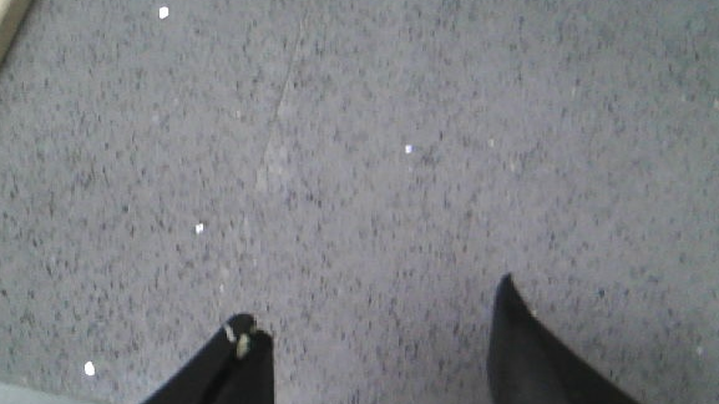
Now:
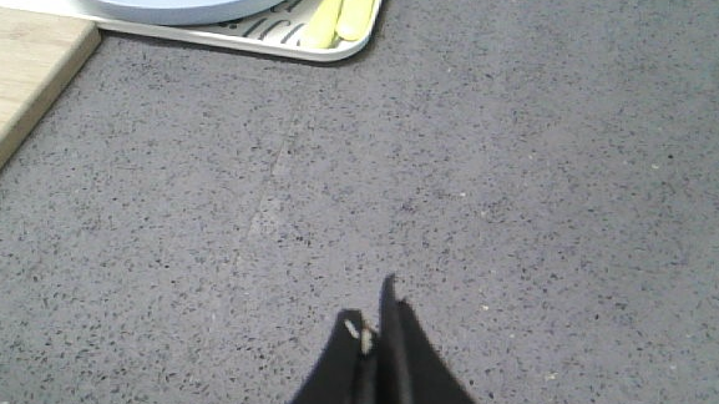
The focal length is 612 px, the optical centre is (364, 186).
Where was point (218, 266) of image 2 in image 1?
[224, 229]
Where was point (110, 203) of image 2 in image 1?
[102, 152]
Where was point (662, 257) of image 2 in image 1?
[708, 222]
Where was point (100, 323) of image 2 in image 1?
[107, 295]
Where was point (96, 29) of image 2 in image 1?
out of view
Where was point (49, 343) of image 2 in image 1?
[58, 316]
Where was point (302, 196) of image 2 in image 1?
[311, 143]
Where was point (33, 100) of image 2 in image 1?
[0, 20]
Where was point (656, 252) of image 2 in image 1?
[702, 216]
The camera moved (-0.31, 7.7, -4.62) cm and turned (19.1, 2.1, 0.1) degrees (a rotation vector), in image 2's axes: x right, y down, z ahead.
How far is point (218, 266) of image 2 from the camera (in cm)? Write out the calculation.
Same point in image 1: (224, 229)
Lens distortion: small
With the camera's turn undone = (224, 229) rotated by (-19.1, -2.1, -0.1) degrees = (187, 449)
Shift in y = 449 - 266 = 183 px
Pixels from centre = 449 - 186 = 263 px
Depth = (focal length * move down - pixels from centre * move ahead) / shift = (612 * 7.7 - 263 * (-4.62)) / 183 = (4712.4 - (-1215.06)) / 183 = 5927.46 / 183 = 32.4 cm
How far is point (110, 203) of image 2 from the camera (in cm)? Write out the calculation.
Same point in image 1: (102, 152)
Lens distortion: small
With the camera's turn undone = (102, 152) rotated by (-19.1, -2.1, -0.1) degrees = (64, 362)
Shift in y = 362 - 203 = 159 px
Pixels from centre = 362 - 186 = 176 px
Depth = (focal length * move down - pixels from centre * move ahead) / shift = (612 * 7.7 - 176 * (-4.62)) / 159 = (4712.4 - (-813.12)) / 159 = 5525.52 / 159 = 34.8 cm
